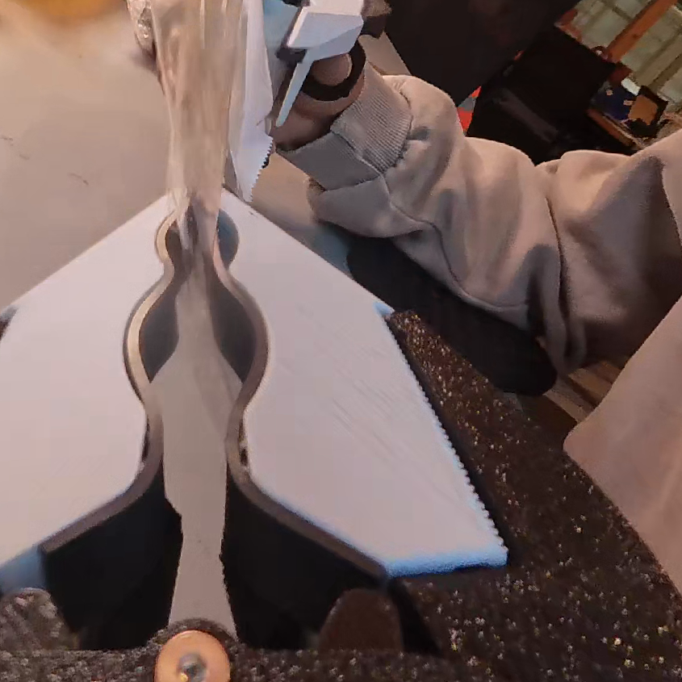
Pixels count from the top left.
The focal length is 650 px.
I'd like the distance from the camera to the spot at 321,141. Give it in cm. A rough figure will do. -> Roughly 39 centimetres
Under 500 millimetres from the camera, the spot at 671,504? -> Yes
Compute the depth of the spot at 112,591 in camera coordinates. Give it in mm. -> Roughly 73 millimetres
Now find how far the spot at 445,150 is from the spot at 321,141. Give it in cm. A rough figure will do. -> Roughly 9 centimetres
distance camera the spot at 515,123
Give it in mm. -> Roughly 3531 millimetres
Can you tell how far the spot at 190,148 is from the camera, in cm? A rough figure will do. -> Roughly 11 centimetres
